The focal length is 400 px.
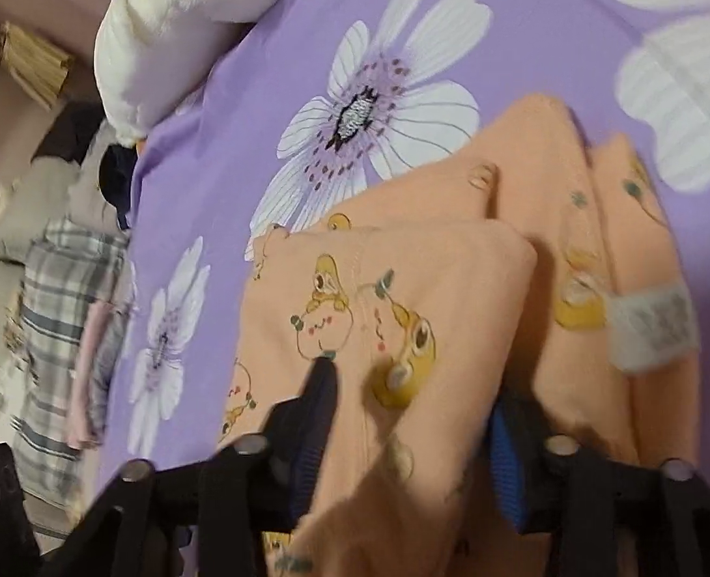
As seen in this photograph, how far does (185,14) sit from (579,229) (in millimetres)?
472

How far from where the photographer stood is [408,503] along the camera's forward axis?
9.6 centimetres

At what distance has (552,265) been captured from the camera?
0.105 meters

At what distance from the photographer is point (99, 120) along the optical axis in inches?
46.01

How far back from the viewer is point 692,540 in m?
0.041

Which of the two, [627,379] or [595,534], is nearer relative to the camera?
[595,534]

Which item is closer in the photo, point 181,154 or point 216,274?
point 216,274

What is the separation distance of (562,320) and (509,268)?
0.021 metres

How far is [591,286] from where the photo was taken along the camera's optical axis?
9.4cm

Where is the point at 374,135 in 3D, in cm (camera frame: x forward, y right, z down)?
(24.0, 1.1, -9.6)

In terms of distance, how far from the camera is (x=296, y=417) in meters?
0.095

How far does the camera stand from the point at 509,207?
0.418 feet

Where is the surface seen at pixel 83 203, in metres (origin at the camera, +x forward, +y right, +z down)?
(0.864, -0.727, -0.208)

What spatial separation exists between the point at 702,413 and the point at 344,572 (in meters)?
0.108

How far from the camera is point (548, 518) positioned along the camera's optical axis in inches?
2.50

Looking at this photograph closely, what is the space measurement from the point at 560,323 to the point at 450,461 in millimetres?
47

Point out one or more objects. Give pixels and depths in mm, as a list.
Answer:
- orange garment (441, 298): 118 mm

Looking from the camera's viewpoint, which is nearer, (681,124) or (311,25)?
(681,124)
